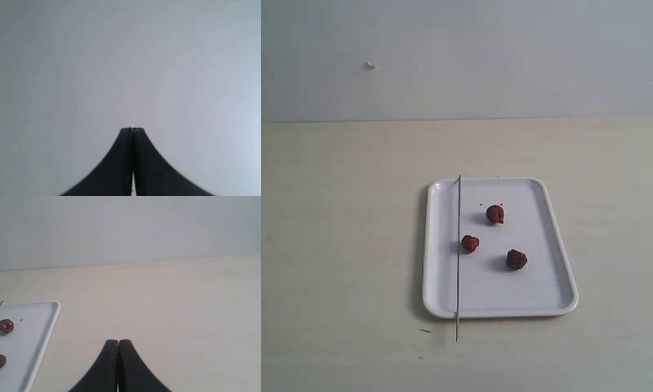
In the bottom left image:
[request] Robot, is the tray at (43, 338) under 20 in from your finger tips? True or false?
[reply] true
